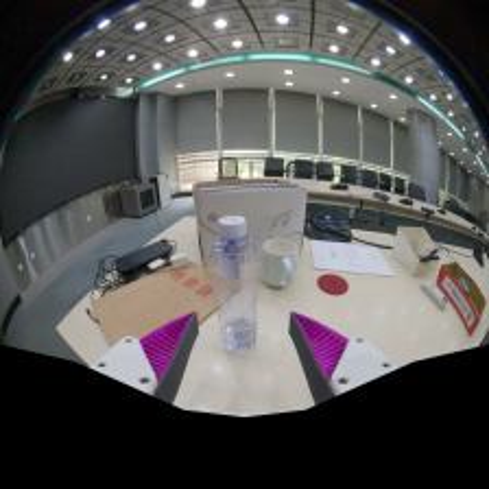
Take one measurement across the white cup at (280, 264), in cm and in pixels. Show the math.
Real span ≈ 12.3 cm
Edges: (280, 239), (280, 287)
Span in the image = 287 - 239 = 48 px
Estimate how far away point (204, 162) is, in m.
4.868
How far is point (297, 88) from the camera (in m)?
3.567
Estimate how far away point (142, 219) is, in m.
3.580
